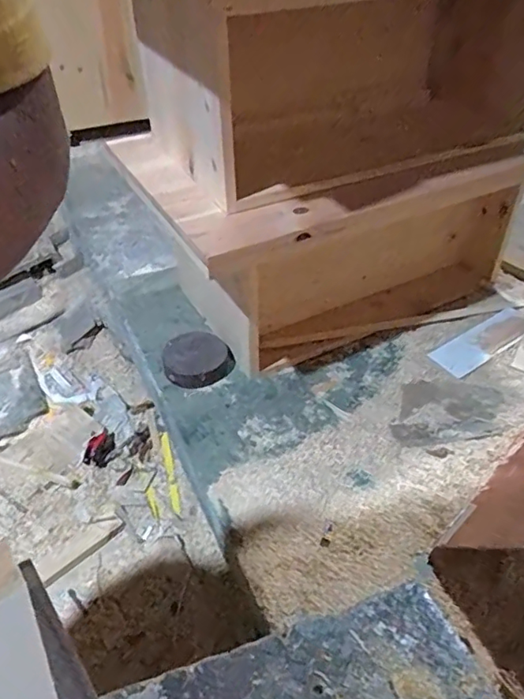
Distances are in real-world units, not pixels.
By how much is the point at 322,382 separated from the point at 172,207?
0.471 m

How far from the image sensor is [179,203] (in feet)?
3.579

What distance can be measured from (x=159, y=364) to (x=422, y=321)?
1.939ft

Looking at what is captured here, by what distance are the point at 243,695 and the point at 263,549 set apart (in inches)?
20.19

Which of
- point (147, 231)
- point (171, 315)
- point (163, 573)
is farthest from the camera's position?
point (147, 231)

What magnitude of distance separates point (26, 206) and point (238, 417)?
0.914 meters

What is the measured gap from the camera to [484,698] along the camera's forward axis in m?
0.372

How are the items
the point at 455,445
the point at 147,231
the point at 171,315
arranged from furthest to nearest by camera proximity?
the point at 147,231 > the point at 171,315 > the point at 455,445

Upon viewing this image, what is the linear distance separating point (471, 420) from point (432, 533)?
261 mm

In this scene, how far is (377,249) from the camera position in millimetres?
1249

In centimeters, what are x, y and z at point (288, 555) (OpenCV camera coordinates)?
(4.1, 32.2, 86.7)

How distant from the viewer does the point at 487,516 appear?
81.6cm

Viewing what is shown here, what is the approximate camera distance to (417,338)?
3.966ft

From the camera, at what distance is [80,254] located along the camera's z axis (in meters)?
1.831

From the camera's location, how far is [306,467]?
99.2 cm

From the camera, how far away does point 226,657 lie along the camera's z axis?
1.281ft

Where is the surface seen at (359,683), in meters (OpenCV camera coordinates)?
(0.067, 0.229, 0.378)

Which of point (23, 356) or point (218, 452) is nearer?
point (218, 452)

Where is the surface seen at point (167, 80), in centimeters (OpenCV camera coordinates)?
(-17.8, -50.6, 104.0)

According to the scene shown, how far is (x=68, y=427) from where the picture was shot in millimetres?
1530

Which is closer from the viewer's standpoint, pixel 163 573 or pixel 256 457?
pixel 256 457

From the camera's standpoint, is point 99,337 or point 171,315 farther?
point 99,337

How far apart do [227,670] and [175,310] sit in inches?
42.42
